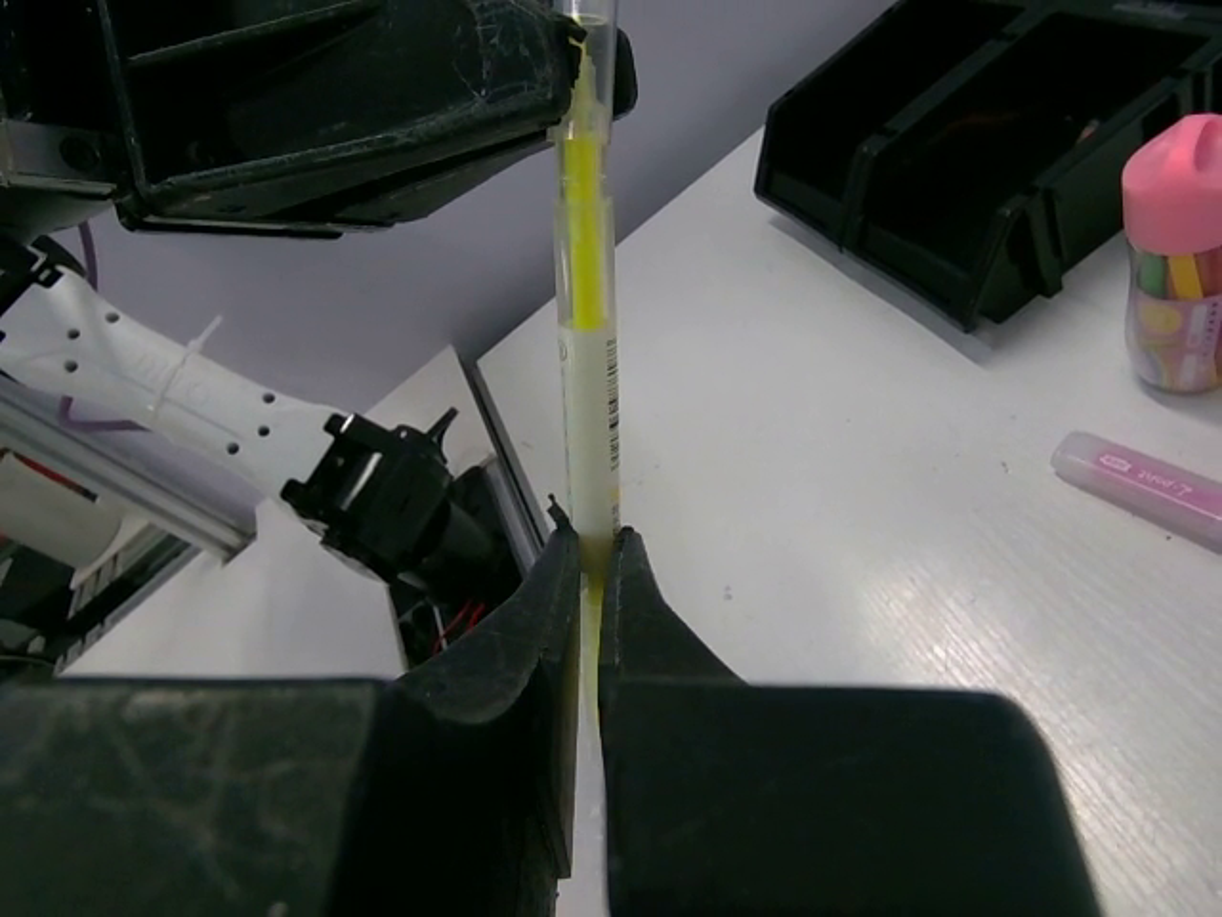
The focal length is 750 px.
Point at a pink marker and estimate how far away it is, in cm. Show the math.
Location: (1180, 501)
Edge pixels: (1134, 511), (1157, 458)
Size in pixels = √((1157 − 1134)² + (511 − 458)²) = 58 px
True size ≈ 2.5 cm
Distance = focal length × true size ÷ size in pixels = 750 × 2.5 ÷ 58 = 32.3 cm
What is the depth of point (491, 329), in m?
0.75
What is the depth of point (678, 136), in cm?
70.8
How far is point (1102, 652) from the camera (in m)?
0.31
